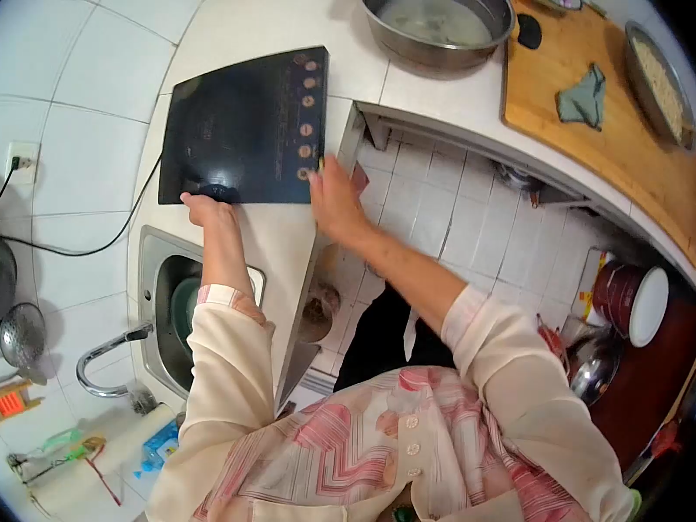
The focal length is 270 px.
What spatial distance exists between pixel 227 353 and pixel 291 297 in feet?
0.775

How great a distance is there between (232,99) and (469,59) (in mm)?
425

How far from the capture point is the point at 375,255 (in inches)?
12.42

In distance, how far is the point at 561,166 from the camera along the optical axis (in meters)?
0.378

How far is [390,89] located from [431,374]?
452mm

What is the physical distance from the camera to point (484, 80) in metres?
0.357

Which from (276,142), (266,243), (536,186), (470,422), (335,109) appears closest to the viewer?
(470,422)

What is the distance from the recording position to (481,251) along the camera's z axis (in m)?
1.139

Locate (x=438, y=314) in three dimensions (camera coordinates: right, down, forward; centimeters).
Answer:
(10.1, 6.0, 28.1)

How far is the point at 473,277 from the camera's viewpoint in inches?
46.83

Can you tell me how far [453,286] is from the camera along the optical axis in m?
0.275

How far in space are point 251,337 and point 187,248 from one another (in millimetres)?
351

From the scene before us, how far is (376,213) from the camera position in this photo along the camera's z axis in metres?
1.206

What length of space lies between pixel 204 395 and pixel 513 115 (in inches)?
22.42

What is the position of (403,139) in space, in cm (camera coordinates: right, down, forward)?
(26.0, -54.7, 111.4)

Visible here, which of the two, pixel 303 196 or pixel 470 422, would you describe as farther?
pixel 303 196

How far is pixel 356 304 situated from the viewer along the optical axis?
1320 mm

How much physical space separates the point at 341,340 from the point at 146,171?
3.805ft

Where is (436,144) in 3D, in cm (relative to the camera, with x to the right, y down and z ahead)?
(40.7, -51.8, 108.0)

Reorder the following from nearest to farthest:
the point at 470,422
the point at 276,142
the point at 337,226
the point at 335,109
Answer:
the point at 470,422 → the point at 337,226 → the point at 276,142 → the point at 335,109

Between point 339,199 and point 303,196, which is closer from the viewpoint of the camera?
point 339,199

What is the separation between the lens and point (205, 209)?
378 millimetres

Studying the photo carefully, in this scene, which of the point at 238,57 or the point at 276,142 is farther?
the point at 238,57
